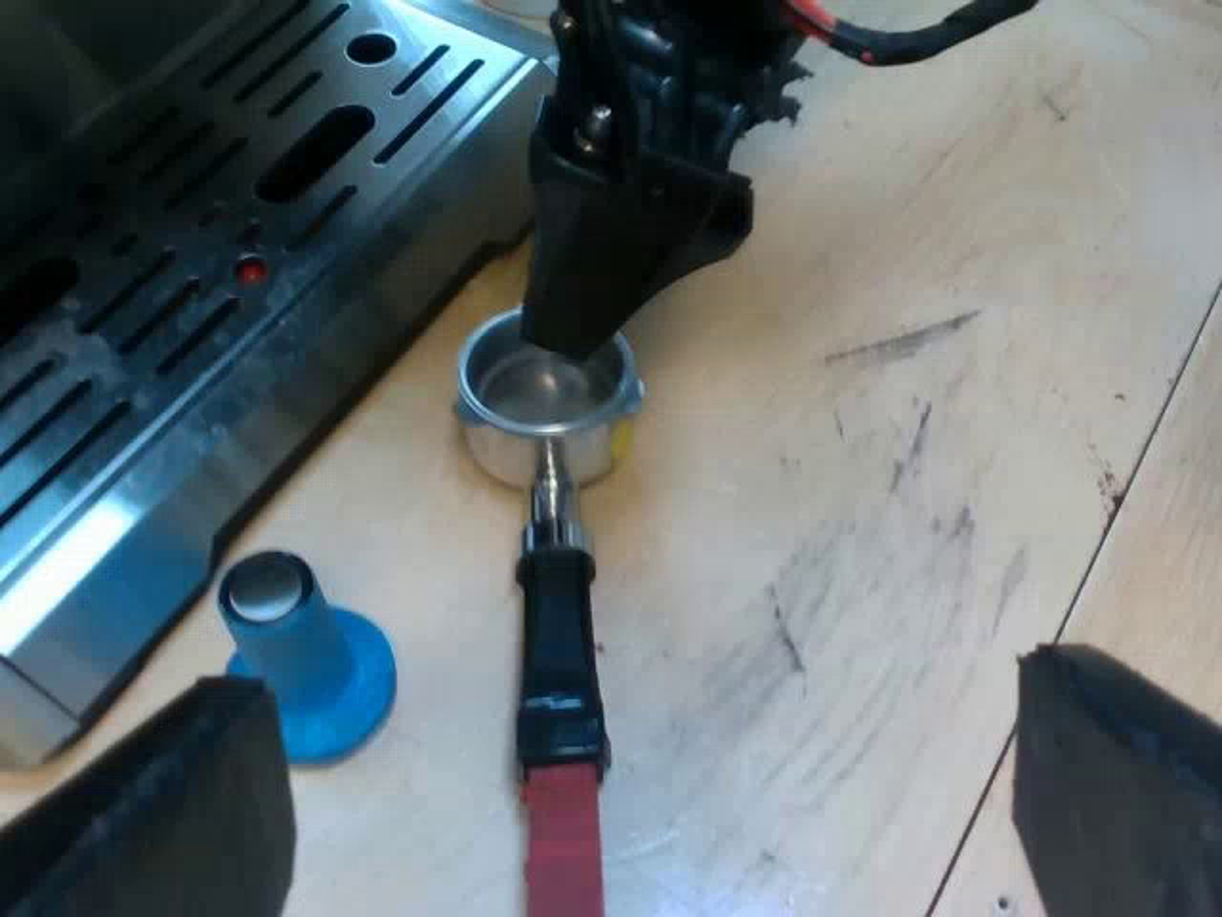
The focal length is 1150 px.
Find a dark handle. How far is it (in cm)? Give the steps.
Pixel: (562, 730)
Edges: (524, 661), (594, 661)
Apparent size = 594 − 524 = 70 px
Real size ≈ 2.1 cm
Depth = focal length × real size / apparent size = 1150 × 2.1 / 70 = 34.5 cm
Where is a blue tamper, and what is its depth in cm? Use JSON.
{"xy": [325, 660], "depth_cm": 32.6}
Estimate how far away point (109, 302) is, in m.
0.373
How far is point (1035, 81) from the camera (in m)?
0.532
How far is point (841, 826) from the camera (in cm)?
34.3
